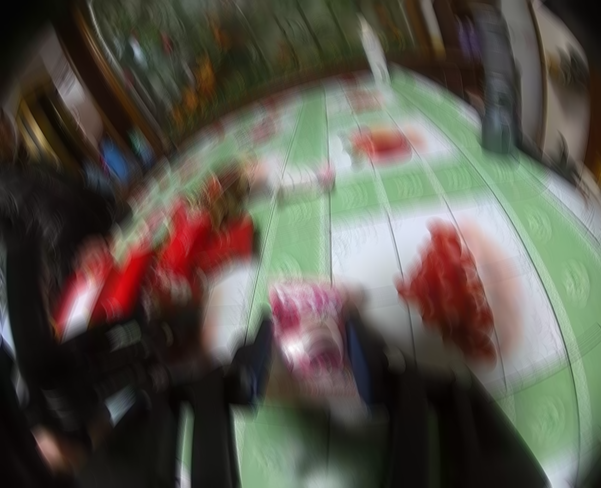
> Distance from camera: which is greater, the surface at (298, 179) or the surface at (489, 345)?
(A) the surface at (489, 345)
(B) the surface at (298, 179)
(B)
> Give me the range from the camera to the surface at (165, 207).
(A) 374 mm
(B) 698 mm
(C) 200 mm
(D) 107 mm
(A)
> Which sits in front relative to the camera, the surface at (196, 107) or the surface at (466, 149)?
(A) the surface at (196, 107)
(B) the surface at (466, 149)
(B)
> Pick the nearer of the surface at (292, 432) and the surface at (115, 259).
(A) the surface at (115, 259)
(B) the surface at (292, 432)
(B)
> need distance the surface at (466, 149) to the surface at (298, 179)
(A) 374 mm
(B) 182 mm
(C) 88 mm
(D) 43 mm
(B)
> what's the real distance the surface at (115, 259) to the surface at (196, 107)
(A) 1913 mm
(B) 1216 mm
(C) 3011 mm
(B)
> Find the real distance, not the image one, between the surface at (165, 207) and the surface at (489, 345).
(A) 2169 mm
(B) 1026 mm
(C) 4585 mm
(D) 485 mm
(D)
